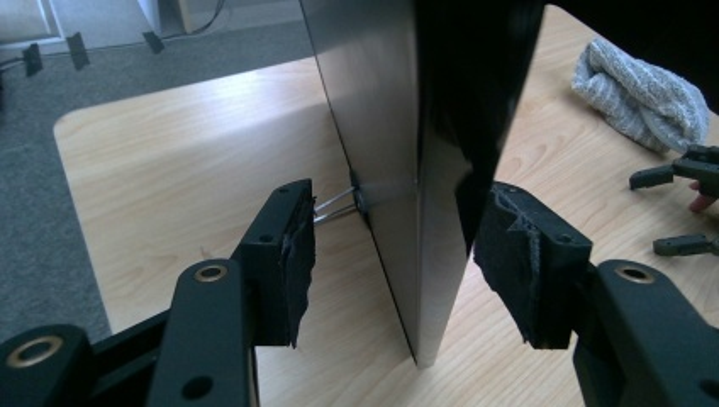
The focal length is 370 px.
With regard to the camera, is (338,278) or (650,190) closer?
(338,278)

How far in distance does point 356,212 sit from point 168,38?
148.5 cm

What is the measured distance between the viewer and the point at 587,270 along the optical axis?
73 millimetres

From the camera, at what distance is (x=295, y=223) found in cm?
8.7

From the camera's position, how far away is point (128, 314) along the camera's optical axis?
261 mm

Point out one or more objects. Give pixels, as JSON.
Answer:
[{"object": "thin wire stand", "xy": [334, 206]}]

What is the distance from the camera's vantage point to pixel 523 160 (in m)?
0.422

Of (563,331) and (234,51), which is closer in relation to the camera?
(563,331)

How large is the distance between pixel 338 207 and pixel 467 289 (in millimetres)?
135

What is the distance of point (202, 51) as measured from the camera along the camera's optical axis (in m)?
1.430

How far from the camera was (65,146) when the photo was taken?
331mm

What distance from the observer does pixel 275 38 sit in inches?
61.13

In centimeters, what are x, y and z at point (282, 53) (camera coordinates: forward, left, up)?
(150.3, 31.6, 61.5)

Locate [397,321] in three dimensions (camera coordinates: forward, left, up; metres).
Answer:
(0.291, -0.030, -0.093)

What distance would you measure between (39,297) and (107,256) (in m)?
0.793

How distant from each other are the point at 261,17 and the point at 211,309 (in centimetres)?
181.6

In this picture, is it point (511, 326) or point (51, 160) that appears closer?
point (511, 326)

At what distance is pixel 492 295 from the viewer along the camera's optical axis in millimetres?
318
